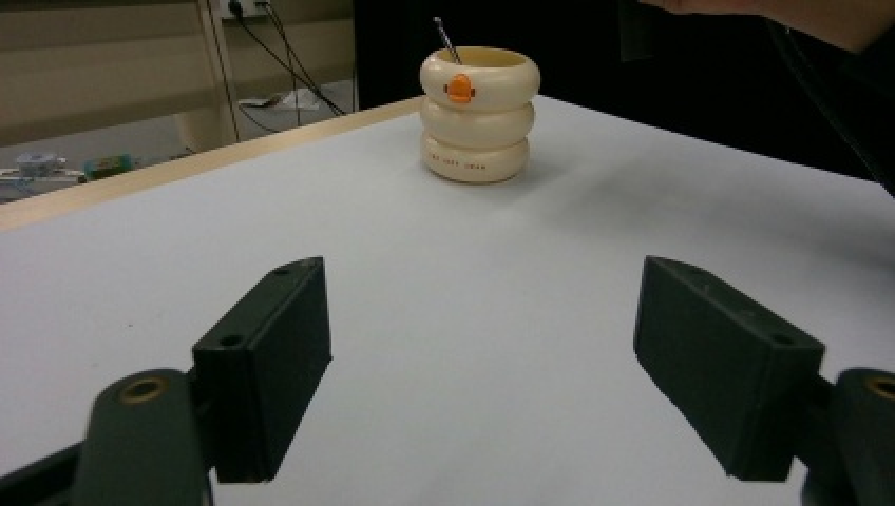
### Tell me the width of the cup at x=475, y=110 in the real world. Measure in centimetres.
Around 9.8 cm, I'd say.

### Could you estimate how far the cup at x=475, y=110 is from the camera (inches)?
Its depth is about 14.5 in.

